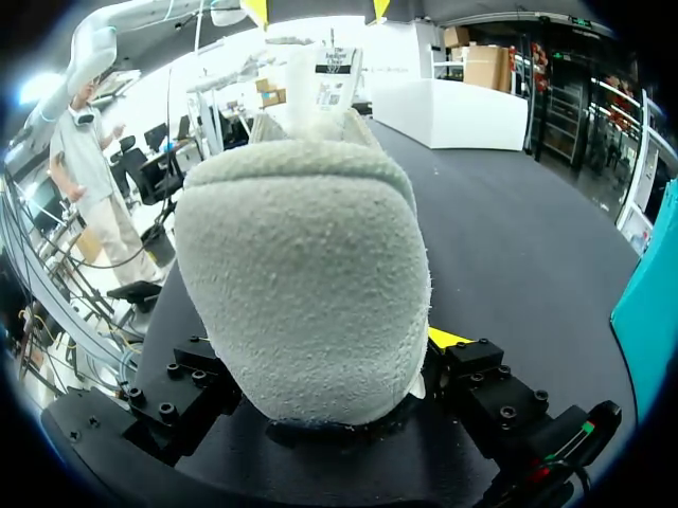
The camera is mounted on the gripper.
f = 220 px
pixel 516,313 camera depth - 12 centimetres
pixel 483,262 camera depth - 16 centimetres
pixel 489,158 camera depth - 35 centimetres
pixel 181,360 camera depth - 6 centimetres
